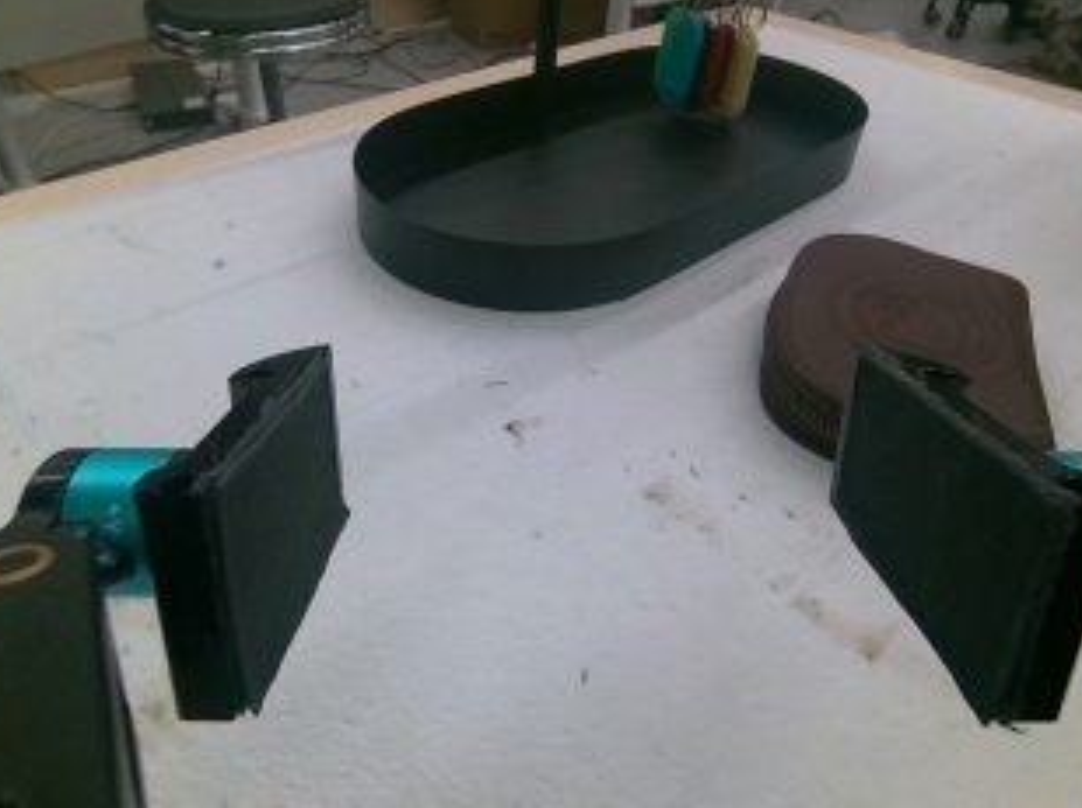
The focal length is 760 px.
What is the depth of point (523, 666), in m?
0.185
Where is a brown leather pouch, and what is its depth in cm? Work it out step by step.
Position in the image: (915, 330)
Edges: (766, 349), (1031, 336)
Apparent size = sqrt((1031 - 766)^2 + (349 - 336)^2) = 265 px
True size ≈ 9.1 cm
Distance = focal length * true size / apparent size = 760 * 9.1 / 265 = 26.1 cm
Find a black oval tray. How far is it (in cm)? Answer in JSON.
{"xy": [569, 257], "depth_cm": 28.3}
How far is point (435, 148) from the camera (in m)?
0.389
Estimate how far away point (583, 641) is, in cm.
19.0
